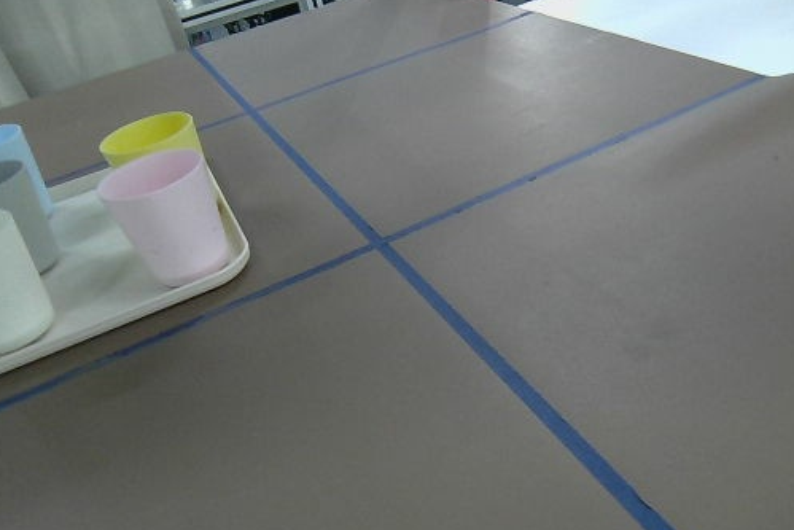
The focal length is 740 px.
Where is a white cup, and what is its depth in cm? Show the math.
Pixel: (7, 304)
Edge pixels: (8, 212), (8, 350)
Size in the image = 350 − 212 = 138 px
Real size ≈ 9.6 cm
Distance = focal length × real size ÷ size in the image = 740 × 9.6 ÷ 138 = 51.5 cm
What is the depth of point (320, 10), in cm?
121.2
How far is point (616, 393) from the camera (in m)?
0.387
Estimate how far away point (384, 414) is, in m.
0.405
